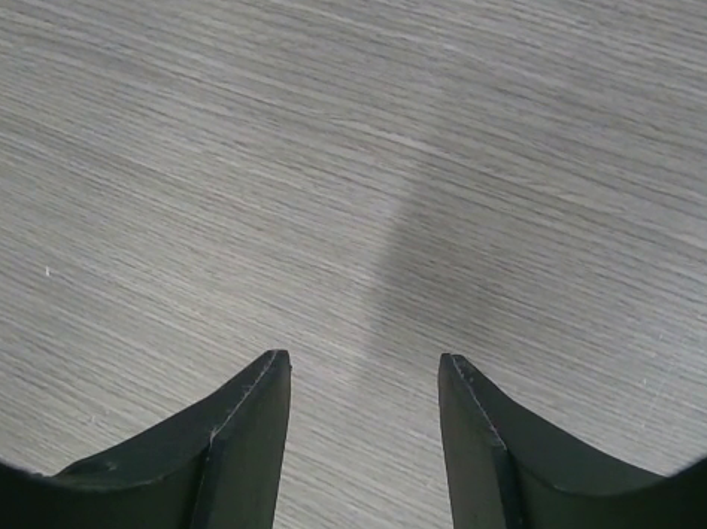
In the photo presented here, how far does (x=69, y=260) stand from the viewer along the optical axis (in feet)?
0.865

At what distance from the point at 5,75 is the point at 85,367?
13.4cm

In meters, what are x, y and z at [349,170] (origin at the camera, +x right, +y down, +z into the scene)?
(-0.001, -0.036, 0.225)

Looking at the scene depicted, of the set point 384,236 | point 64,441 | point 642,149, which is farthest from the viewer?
point 64,441

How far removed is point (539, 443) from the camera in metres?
0.085

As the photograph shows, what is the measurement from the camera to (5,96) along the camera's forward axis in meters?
0.266

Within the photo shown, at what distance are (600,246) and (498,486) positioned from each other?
0.148 m

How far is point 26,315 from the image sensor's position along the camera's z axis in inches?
10.72

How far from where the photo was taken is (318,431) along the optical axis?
0.237m

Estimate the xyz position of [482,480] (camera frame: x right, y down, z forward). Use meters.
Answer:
(0.020, 0.033, 0.088)

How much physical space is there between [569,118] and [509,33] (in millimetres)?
37

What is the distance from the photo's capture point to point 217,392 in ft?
0.363

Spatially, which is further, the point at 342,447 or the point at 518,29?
the point at 342,447

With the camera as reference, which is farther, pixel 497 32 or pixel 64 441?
pixel 64 441

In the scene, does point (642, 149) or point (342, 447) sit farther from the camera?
point (342, 447)

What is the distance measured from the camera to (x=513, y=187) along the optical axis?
0.687 feet

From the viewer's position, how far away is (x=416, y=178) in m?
0.219

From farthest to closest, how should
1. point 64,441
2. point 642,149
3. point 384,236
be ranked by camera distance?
1. point 64,441
2. point 384,236
3. point 642,149

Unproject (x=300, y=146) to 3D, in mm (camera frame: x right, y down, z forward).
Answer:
(-20, -45, 230)

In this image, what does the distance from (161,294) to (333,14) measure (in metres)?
0.133

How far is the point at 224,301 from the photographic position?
244 millimetres

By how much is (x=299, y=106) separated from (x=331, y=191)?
0.115 ft

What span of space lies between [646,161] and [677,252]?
3.3 centimetres
